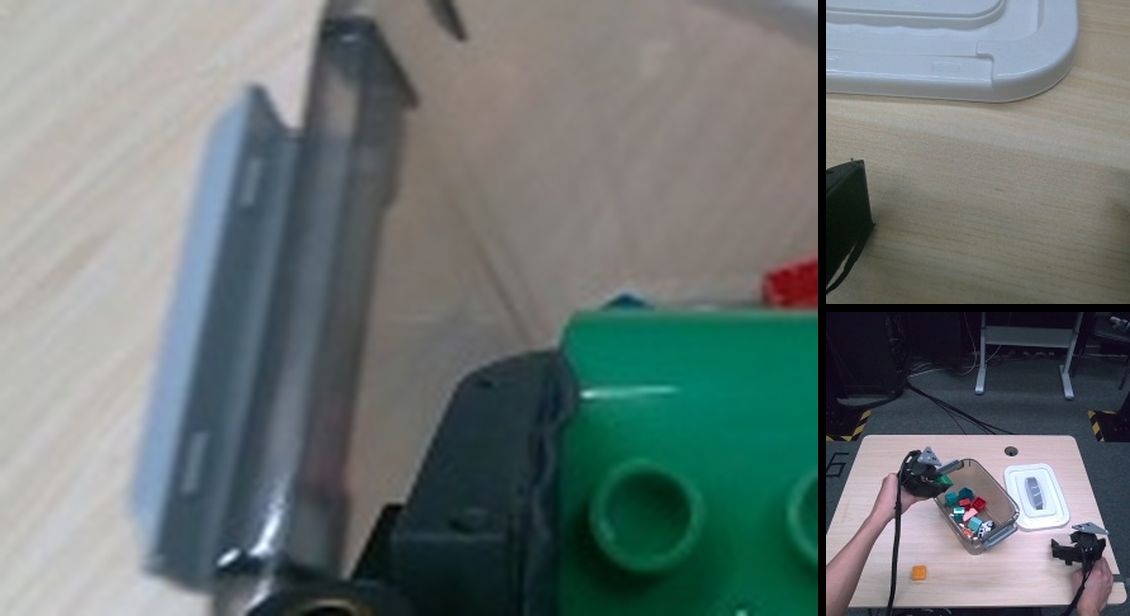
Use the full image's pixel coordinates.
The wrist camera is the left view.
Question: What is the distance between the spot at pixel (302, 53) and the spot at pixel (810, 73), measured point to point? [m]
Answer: approx. 0.19 meters

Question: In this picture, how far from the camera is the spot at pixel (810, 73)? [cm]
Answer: approx. 23 centimeters

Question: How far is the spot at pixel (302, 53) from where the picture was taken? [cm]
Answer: approx. 38 centimeters

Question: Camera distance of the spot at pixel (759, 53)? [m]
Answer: approx. 0.23 meters

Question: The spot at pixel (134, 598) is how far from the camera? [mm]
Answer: approx. 305 millimeters

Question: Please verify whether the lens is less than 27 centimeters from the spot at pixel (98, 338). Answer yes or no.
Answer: no

